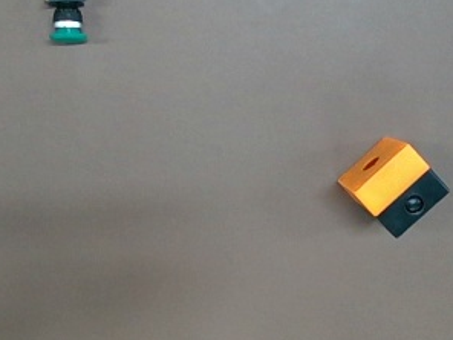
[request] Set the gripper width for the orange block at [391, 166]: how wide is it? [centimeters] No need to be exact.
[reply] 7 cm
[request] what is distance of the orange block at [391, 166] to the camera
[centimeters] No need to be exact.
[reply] 57 cm
